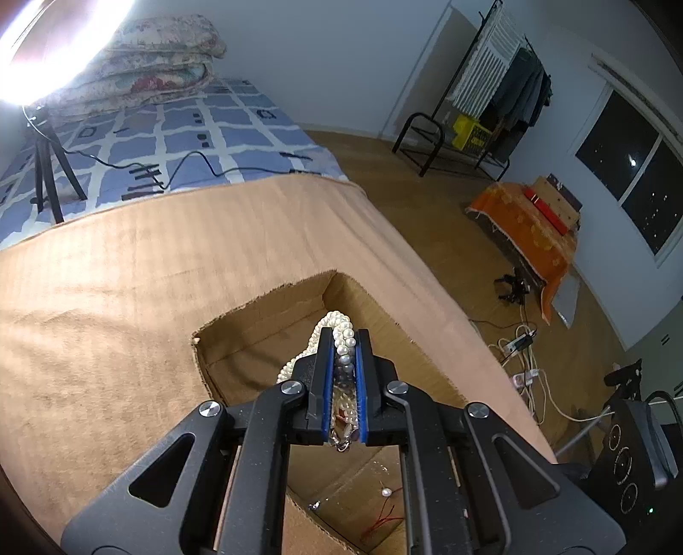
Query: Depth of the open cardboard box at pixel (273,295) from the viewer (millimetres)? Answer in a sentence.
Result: In this image, the depth of the open cardboard box at pixel (273,295) is roughly 228 millimetres.
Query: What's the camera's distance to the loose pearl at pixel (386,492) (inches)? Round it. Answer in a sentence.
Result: The camera is separated from the loose pearl at pixel (386,492) by 7 inches.
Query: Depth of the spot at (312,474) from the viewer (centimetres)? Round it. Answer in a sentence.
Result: The spot at (312,474) appears at a camera distance of 18 centimetres.
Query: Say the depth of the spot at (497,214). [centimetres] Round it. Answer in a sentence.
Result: Relative to the camera, the spot at (497,214) sits at a depth of 136 centimetres.
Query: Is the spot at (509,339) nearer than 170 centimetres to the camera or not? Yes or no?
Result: yes
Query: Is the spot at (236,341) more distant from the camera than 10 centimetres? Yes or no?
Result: yes
